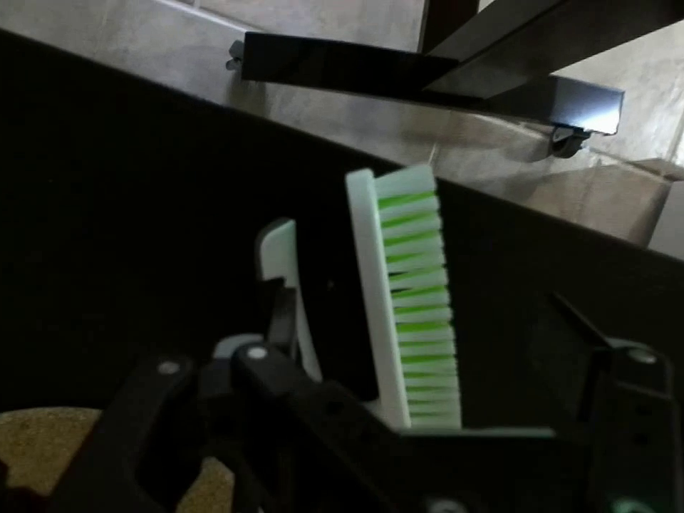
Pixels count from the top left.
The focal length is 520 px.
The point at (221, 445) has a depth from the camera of 4.6 inches.
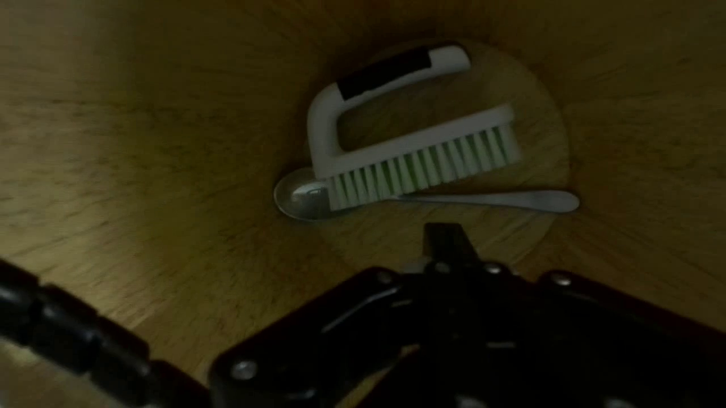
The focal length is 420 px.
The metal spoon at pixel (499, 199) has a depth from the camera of 9.6 inches.
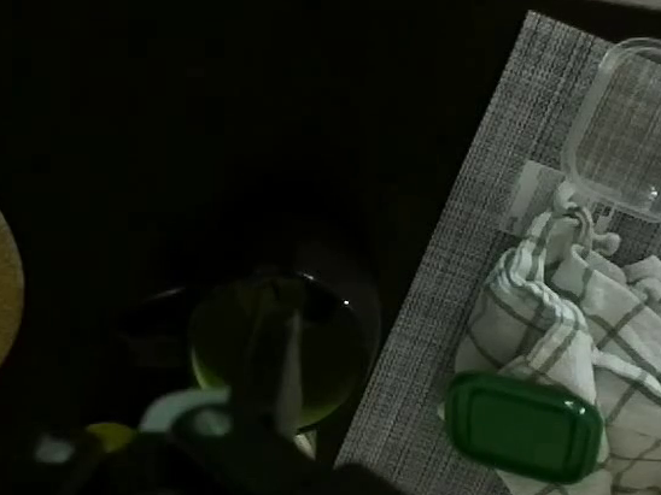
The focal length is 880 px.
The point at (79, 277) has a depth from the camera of 20.6 inches.
